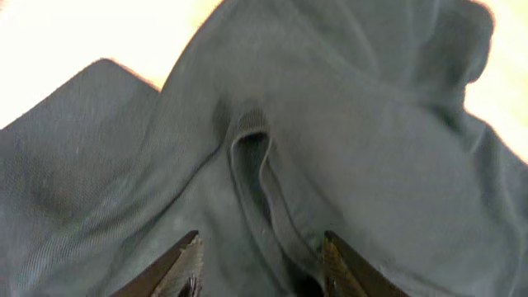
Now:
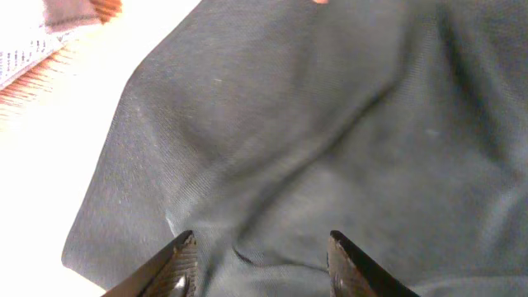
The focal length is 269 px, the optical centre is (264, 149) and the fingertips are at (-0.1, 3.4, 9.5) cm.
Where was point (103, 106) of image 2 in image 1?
out of view
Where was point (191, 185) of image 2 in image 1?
[42, 248]
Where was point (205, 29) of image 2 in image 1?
[63, 107]
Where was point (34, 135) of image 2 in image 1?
out of view
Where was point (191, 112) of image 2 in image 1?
[46, 179]
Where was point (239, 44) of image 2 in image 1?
[97, 119]
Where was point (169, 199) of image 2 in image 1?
[15, 270]
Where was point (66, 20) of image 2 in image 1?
out of view
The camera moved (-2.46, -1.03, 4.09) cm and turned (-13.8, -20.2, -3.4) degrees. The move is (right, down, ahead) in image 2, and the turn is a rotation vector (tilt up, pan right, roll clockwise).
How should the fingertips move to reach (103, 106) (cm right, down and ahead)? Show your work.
Match in image 1: out of view, so can't triangulate
Depth ~ 12.8 cm
Right of the camera = (x - centre x) * depth / focal length = (103 - 264) * 12.8 / 269 = -7.7 cm
Down from the camera = (y - centre y) * depth / focal length = (106 - 149) * 12.8 / 269 = -2.0 cm
From the fingertips = (right, down, depth) - fingertips = (-7.7, -2.0, 12.8) - (-0.1, 3.4, 9.5) = (-7.6, -5.4, 3.3) cm
Between the fingers? no
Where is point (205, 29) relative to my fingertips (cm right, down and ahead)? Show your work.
Match in image 1: (63, 107)
Lens distortion: small
With the camera's turn undone = (63, 107) rotated by (13.8, 20.2, 3.4) degrees = (180, 41)
Disparity in x = 180 - 205 = -25 px
Pixels from centre = 180 - 264 = -84 px
Depth = (focal length * move right - pixels from centre * move ahead) / disparity = (269 * (-2.46) - (-84) * 4.09) / (-25) = (-661.74 - (-343.56)) / (-25) = -318.18 / (-25) = 12.7 cm
Right of the camera = (x - centre x) * depth / focal length = (205 - 264) * 12.7 / 269 = -2.8 cm
Down from the camera = (y - centre y) * depth / focal length = (29 - 149) * 12.7 / 269 = -5.7 cm
From the fingertips = (right, down, depth) - fingertips = (-2.8, -5.7, 12.7) - (-0.1, 3.4, 9.5) = (-2.7, -9.1, 3.2) cm
Between the fingers? no
